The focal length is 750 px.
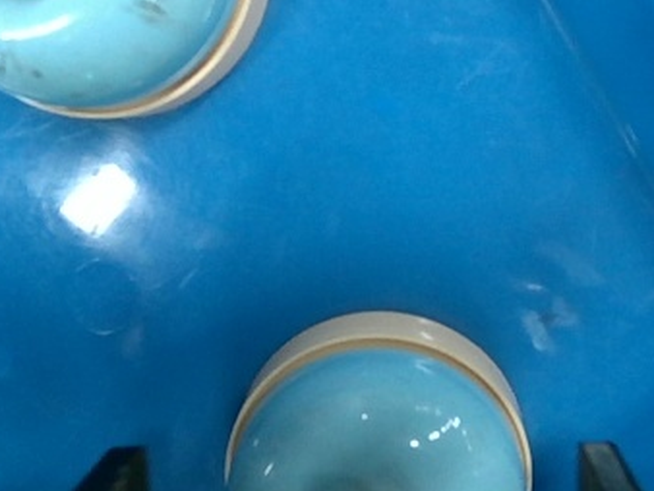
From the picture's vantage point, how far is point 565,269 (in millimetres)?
156

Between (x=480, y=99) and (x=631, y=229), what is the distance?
0.042 m

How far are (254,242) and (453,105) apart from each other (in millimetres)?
51

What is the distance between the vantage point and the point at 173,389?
0.566 ft

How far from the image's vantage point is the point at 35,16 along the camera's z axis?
0.390ft

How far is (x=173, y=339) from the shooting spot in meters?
0.170

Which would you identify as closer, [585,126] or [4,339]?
[585,126]

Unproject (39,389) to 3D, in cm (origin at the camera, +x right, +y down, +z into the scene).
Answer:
(-6.3, 3.1, 17.6)

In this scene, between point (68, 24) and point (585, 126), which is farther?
point (585, 126)

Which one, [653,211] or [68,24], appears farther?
[653,211]

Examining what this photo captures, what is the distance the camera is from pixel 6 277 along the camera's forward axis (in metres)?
0.170

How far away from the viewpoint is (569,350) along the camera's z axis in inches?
6.30

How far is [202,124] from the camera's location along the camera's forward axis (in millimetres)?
158

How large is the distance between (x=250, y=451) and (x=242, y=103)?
0.227 feet

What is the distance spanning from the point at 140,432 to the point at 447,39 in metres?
0.109

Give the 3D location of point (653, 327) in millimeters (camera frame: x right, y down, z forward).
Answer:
(70, 18, 156)

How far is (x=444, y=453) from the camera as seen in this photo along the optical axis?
0.137m

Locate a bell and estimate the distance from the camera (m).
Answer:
(376,476), 0.135 m
